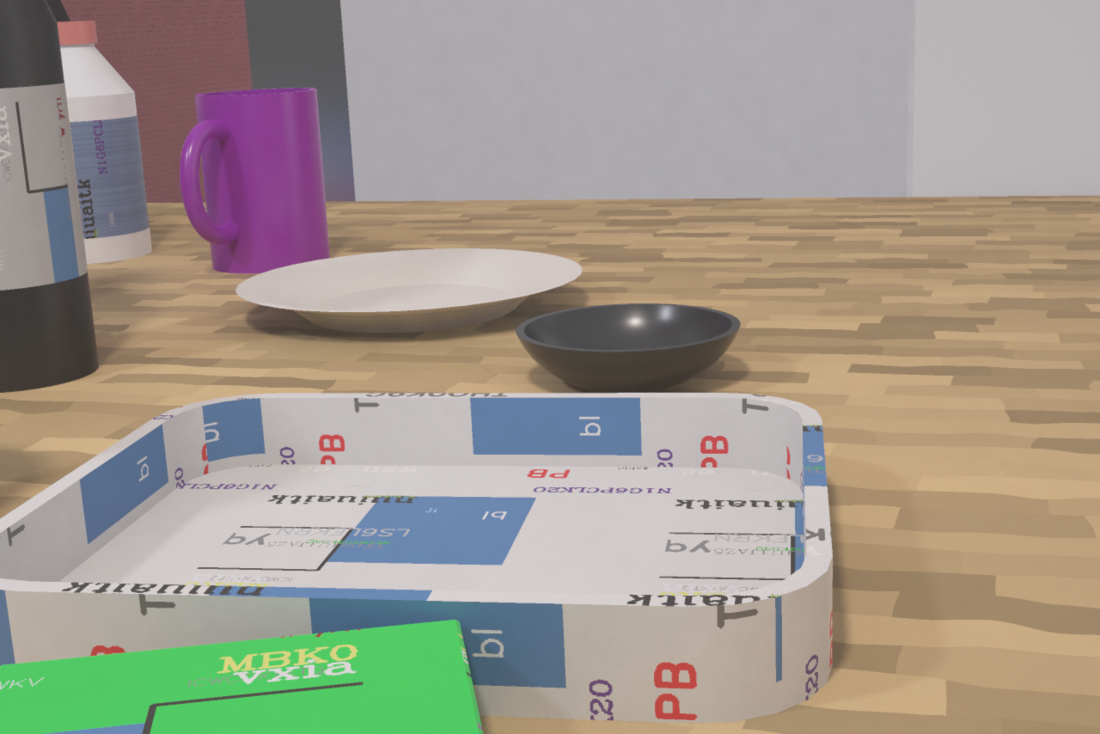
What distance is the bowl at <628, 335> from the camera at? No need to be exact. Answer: 563 mm or so.
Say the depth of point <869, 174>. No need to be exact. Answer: Estimated at 1712 mm.
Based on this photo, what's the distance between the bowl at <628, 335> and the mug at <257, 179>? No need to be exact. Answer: Estimated: 309 mm.
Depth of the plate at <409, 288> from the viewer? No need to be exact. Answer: I'd estimate 716 mm.
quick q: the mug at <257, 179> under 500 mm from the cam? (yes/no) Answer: No.
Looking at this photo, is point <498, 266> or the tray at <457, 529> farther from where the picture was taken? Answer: The more distant is point <498, 266>.
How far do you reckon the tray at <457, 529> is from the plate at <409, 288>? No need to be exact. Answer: Somewhere around 349 mm.
